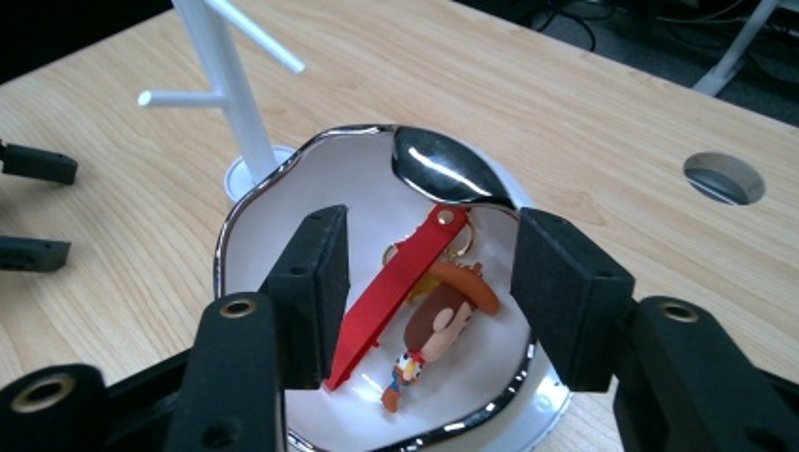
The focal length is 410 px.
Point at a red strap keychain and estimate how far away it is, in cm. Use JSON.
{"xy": [370, 315], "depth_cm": 18.3}
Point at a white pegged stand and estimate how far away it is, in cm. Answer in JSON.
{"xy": [215, 42], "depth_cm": 19.8}
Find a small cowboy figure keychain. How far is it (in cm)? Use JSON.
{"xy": [462, 296], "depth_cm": 17.8}
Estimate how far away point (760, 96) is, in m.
1.28
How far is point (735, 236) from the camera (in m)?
0.25
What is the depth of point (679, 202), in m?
0.27
